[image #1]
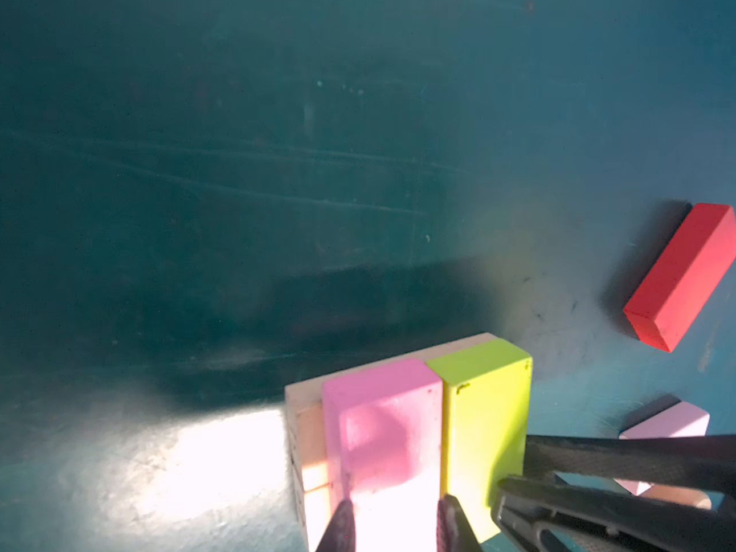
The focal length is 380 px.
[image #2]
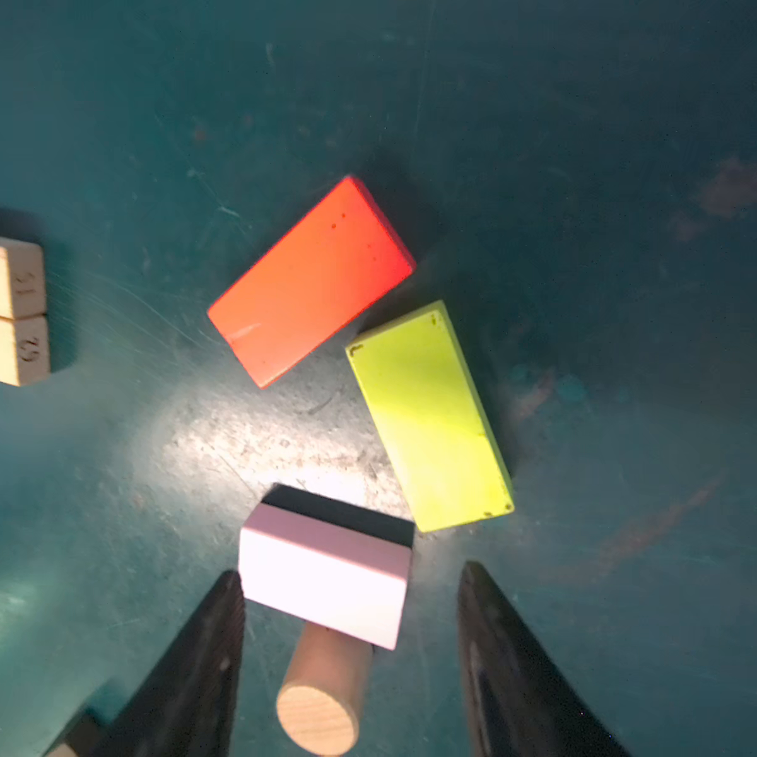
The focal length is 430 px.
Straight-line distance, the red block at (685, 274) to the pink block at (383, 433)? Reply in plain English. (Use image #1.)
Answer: About 15.4 cm, straight-line.
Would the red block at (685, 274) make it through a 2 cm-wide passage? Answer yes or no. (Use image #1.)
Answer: no
